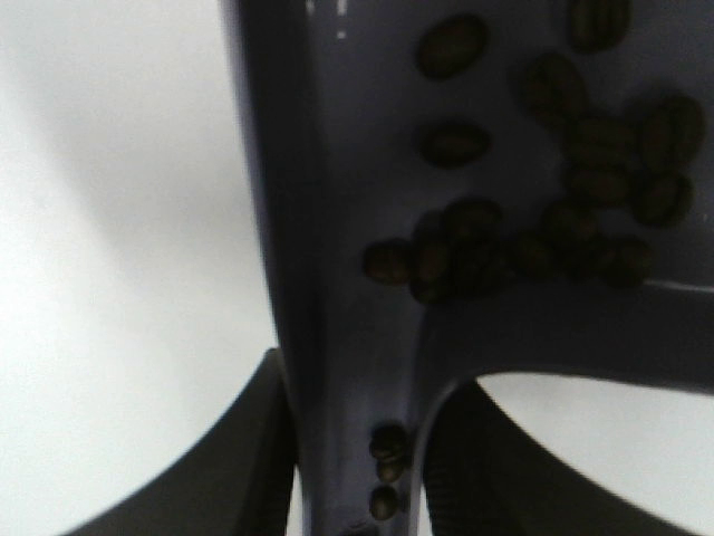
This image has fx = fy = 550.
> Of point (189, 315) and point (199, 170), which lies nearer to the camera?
point (199, 170)
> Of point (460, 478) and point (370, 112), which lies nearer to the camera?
point (460, 478)
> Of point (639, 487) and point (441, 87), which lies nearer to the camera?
point (441, 87)
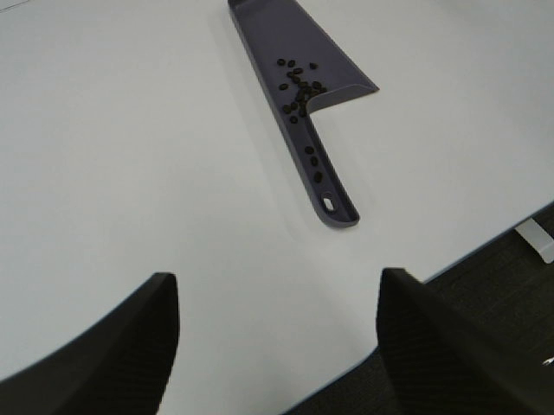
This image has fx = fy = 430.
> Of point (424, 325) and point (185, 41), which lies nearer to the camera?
point (424, 325)
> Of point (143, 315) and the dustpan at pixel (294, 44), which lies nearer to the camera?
point (143, 315)
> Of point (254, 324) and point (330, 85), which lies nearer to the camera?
point (254, 324)
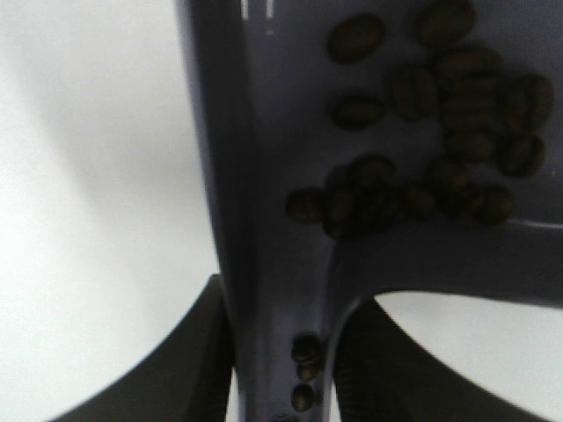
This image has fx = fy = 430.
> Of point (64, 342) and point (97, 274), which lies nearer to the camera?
point (97, 274)
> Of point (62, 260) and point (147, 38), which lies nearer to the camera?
point (147, 38)
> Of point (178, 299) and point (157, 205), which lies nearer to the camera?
point (157, 205)
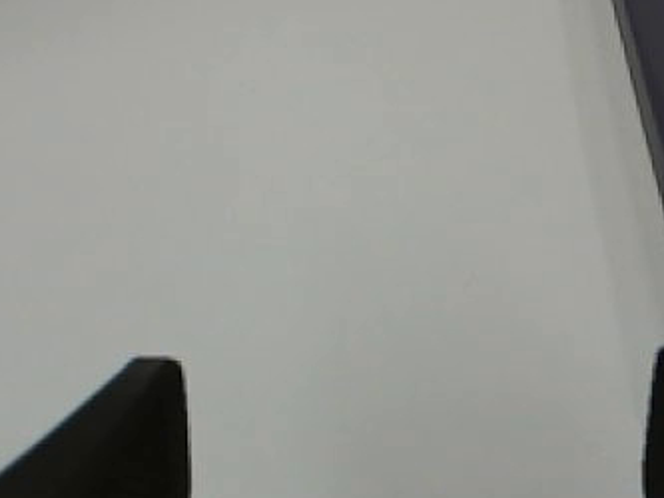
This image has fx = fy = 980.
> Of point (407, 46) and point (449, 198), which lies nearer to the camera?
point (449, 198)
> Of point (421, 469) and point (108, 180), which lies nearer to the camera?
point (421, 469)
